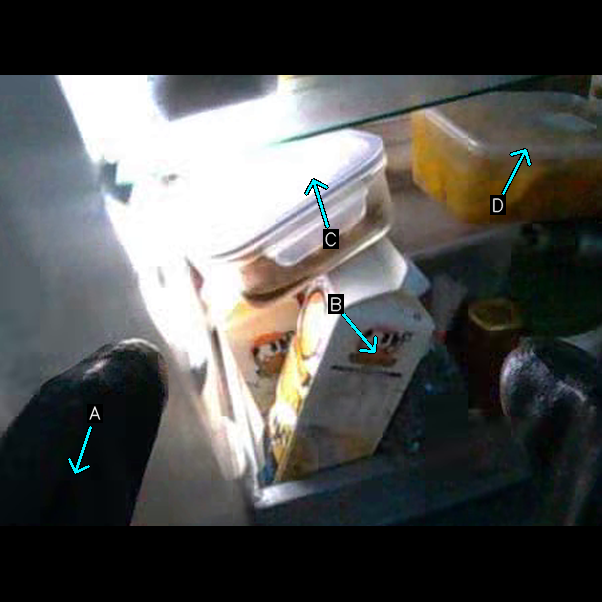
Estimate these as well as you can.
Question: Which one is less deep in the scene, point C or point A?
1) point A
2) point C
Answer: 1

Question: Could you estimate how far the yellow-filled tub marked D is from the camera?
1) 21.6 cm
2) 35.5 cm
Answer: 2

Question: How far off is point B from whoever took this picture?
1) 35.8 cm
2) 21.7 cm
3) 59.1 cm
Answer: 1

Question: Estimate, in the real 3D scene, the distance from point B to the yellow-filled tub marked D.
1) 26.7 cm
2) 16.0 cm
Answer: 2

